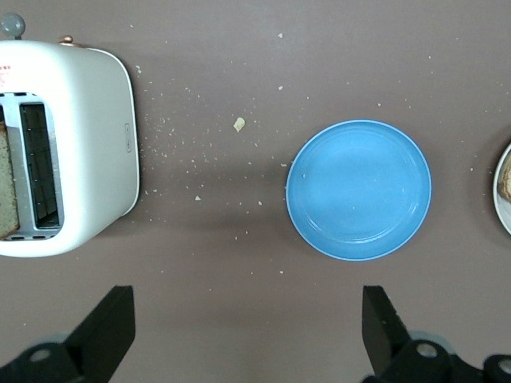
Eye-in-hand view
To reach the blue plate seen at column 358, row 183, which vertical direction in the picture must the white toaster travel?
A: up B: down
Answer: B
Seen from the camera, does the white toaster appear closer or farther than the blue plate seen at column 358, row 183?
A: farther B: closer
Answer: B
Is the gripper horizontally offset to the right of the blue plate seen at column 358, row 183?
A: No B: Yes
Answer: A
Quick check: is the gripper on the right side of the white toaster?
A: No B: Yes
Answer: B
